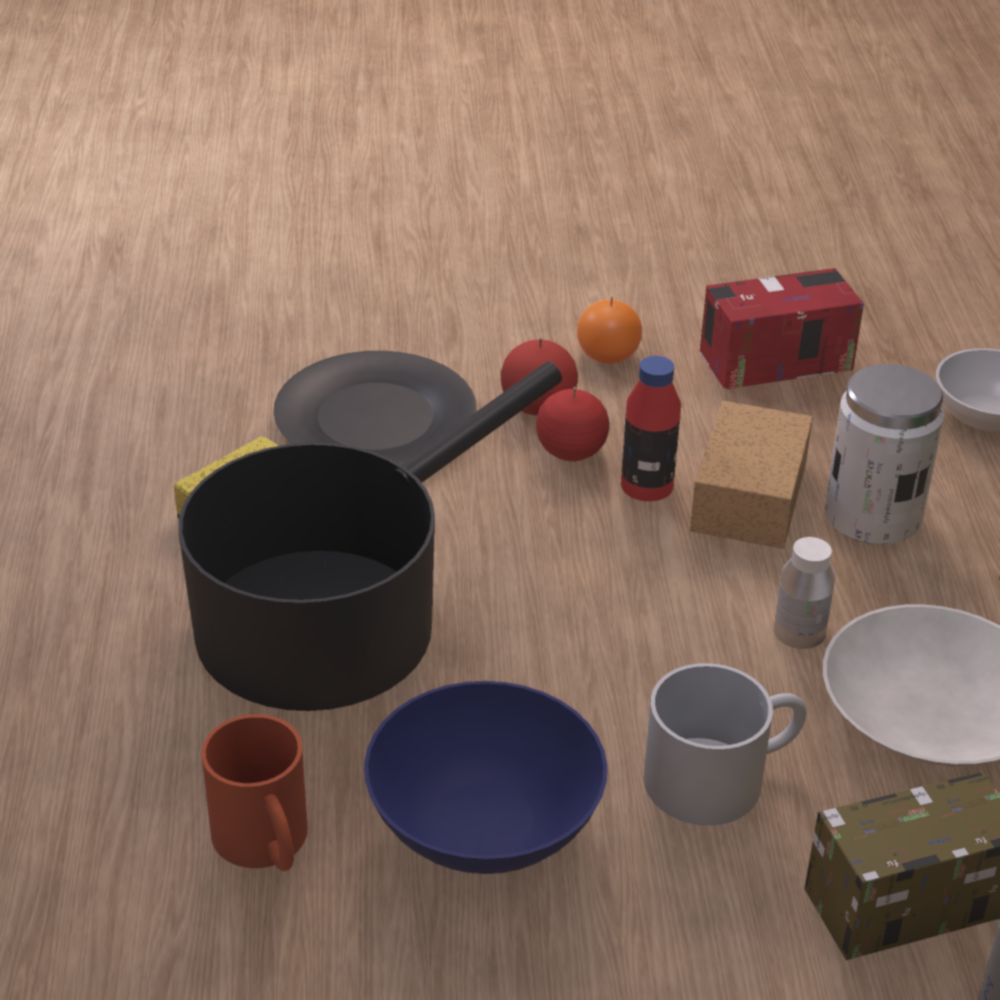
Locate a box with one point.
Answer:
[751, 474]

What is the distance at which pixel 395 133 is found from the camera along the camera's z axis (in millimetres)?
2216

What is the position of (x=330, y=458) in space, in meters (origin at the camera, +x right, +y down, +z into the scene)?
(-0.140, -0.034, 1.536)

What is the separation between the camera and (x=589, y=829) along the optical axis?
1355mm

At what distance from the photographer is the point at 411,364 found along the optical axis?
180.7cm

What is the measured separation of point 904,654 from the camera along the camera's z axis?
149.7cm

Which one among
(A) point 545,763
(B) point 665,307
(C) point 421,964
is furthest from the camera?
(B) point 665,307

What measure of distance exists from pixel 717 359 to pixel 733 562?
11.17 inches

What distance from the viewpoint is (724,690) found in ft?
4.560

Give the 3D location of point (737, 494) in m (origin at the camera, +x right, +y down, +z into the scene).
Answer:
(0.203, -0.005, 1.591)

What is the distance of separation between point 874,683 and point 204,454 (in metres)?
0.642

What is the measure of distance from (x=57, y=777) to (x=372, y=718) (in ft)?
0.790

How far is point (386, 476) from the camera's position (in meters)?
1.524

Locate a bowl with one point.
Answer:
(920, 682)

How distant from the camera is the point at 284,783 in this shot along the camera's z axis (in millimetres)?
1282

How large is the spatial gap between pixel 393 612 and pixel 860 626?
378 mm

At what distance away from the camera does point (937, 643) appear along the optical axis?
1.500m

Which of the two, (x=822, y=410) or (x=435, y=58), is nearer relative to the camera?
(x=822, y=410)

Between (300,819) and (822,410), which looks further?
(822,410)
